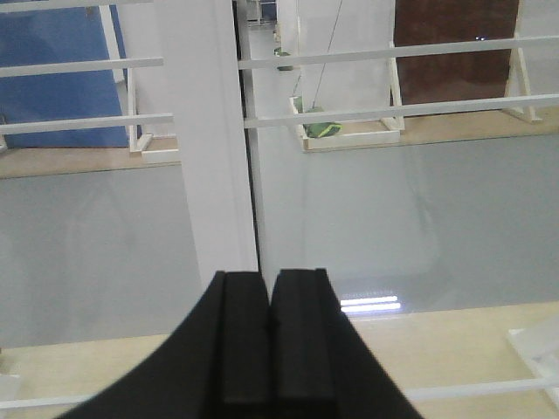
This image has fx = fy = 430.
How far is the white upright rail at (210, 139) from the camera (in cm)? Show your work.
Real span ≈ 7.4 cm
Edges: (179, 144), (243, 134)
Apparent span = √((243 - 179)² + (144 - 134)²) = 65 px
Distance from the camera = focal length × real span / apparent span = 430 × 7.4 / 65 = 49.0 cm
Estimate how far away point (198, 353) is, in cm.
8.0
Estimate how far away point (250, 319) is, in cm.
9.3
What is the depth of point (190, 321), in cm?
9.1
